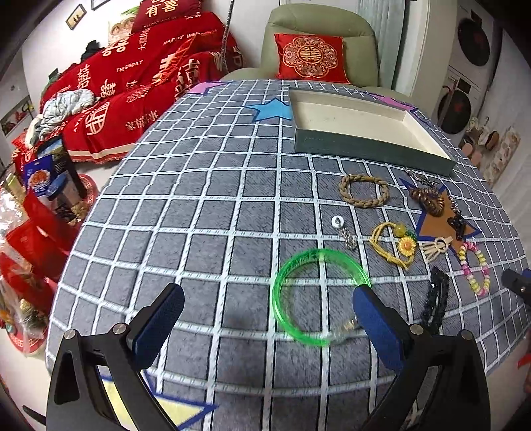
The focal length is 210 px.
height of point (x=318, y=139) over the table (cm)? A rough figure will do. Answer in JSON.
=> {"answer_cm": 2}
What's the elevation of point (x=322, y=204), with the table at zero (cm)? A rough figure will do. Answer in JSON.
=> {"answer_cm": 0}
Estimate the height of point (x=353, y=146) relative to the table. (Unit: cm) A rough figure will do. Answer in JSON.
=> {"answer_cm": 2}
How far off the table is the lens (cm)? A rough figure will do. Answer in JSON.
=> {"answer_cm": 15}
